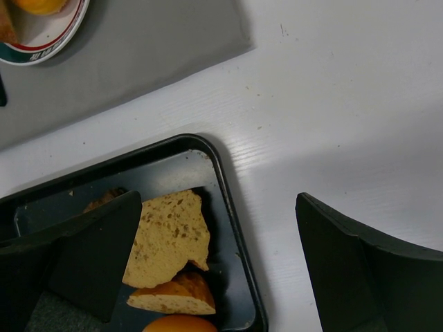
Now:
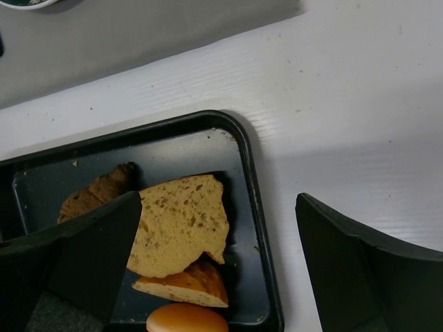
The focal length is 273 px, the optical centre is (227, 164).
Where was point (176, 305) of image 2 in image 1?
[168, 316]
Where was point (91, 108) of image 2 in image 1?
[83, 143]
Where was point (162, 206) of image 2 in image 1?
[148, 221]
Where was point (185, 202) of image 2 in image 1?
[169, 215]
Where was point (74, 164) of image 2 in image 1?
[70, 194]
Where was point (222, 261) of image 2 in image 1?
[206, 268]
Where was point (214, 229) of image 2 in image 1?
[196, 239]
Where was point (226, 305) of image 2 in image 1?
[213, 310]
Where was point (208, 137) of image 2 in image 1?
[186, 158]
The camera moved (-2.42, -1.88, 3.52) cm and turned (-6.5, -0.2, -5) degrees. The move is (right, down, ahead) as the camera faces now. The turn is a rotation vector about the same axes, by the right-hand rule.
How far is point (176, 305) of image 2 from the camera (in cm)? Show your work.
Same point in image 1: (168, 316)
Lens distortion: small
Corrected for the turn = (168, 316) rotated by (6.5, 0.2, 5) degrees = (161, 272)
Shift in y = 272 - 305 = -33 px
Pixels from centre = 272 - 164 = 108 px
Depth = (focal length * move down - pixels from centre * move ahead) / shift = (273 * (-1.88) - 108 * 3.52) / (-33) = (-513.24 - 380.16) / (-33) = -893.4 / (-33) = 27.1 cm
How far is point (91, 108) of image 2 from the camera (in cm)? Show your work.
Same point in image 1: (83, 143)
Lens distortion: small
Corrected for the turn = (83, 143) rotated by (6.5, 0.2, 5) degrees = (85, 99)
Shift in y = 99 - 108 = -9 px, too small to triangulate
Estimated depth ≈ 30.3 cm
